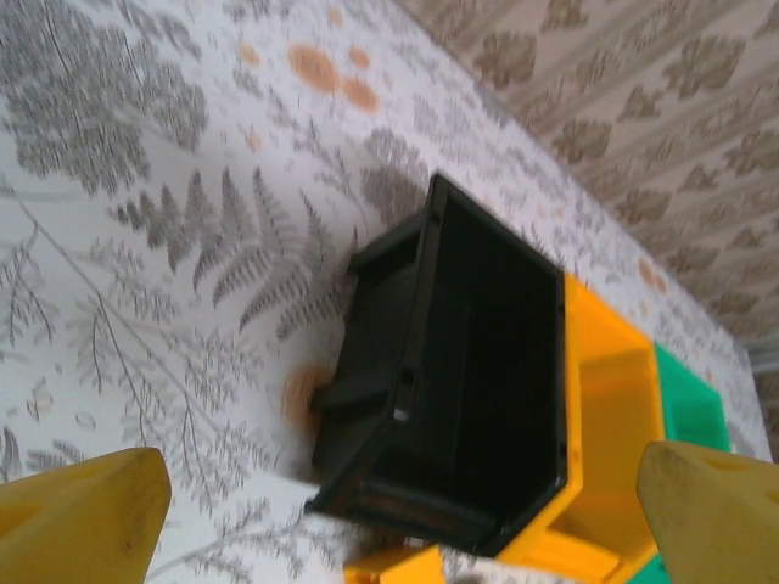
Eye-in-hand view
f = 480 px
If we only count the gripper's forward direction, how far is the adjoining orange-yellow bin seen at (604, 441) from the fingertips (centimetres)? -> The adjoining orange-yellow bin seen at (604, 441): 20.6 centimetres.
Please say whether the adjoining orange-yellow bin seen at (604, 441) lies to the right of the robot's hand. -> Yes.
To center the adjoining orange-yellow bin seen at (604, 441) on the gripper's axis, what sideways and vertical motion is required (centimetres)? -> It's 15.9 centimetres right and 18.8 centimetres down in the gripper's frame.
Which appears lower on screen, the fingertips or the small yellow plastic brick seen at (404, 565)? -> In the photo, the small yellow plastic brick seen at (404, 565) appears lower than the fingertips.
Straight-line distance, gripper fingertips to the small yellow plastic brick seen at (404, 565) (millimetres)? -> 163 millimetres.
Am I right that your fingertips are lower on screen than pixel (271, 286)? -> Yes.
